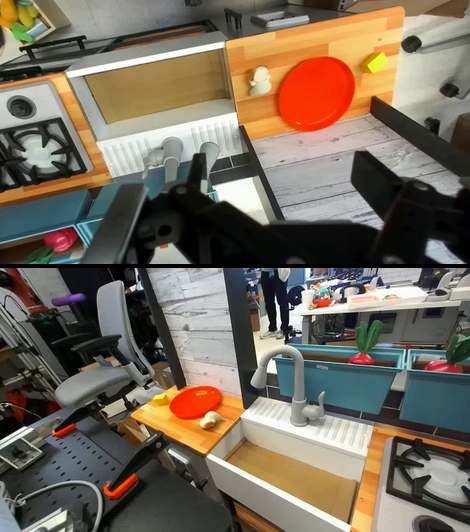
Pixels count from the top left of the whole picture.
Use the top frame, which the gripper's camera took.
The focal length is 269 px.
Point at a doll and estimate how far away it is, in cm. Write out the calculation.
Pixel: (260, 81)
Edge pixels: (260, 66), (260, 95)
Apparent size = 95 - 66 = 29 px
Actual size ≈ 6.4 cm
Distance from the camera = focal length * actual size / apparent size = 269 * 6.4 / 29 = 59.4 cm
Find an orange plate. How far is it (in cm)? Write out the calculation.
Pixel: (317, 93)
Edge pixels: (286, 123), (345, 63)
Apparent size = sqrt((345 - 286)^2 + (123 - 63)^2) = 84 px
Actual size ≈ 18.9 cm
Distance from the camera = focal length * actual size / apparent size = 269 * 18.9 / 84 = 60.5 cm
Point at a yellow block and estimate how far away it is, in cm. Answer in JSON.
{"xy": [374, 62], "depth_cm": 60.8}
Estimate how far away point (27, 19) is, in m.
0.849
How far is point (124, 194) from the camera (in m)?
0.102
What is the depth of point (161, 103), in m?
0.680
